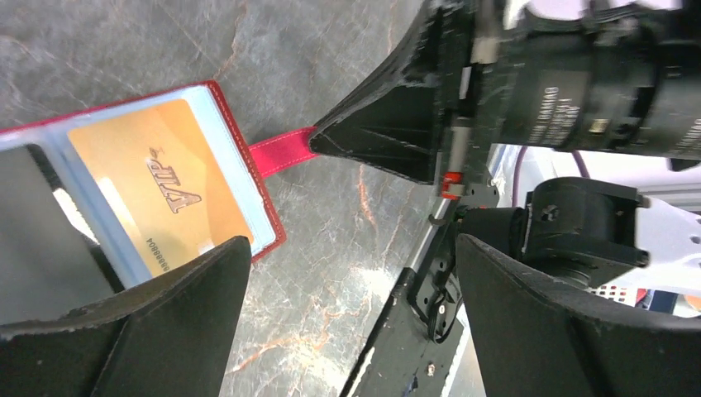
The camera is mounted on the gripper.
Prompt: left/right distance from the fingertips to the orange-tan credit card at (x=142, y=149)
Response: 3.8in to the left

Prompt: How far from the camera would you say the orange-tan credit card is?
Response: 6.5in

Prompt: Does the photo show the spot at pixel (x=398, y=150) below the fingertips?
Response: no

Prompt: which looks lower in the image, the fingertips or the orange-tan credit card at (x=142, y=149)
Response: the fingertips

